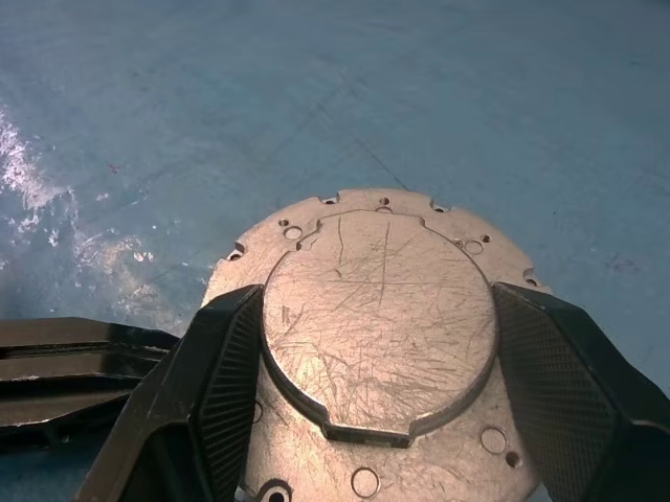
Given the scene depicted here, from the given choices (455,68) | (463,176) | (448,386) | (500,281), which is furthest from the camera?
(455,68)

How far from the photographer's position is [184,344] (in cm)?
7.5

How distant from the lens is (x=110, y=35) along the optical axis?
0.29 meters

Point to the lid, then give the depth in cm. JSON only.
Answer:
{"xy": [379, 335], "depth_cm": 9.1}

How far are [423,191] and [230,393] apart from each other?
0.14m

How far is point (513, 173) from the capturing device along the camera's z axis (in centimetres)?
19.9

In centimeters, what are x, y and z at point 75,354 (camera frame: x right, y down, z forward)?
(-6.6, 2.7, 10.6)

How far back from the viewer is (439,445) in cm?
8.1

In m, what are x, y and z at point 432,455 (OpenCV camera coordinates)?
(0.020, 0.040, 0.080)

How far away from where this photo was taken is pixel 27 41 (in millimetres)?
289

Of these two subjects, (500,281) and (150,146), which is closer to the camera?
(500,281)

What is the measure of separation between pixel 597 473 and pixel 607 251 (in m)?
0.14

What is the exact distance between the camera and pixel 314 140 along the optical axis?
0.703 ft

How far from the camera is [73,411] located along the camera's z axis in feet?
0.32

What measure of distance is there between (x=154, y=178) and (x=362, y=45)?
6.75 inches

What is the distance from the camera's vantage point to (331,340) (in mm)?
91

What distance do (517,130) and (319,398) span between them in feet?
0.64

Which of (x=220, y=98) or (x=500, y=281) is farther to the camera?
(x=220, y=98)
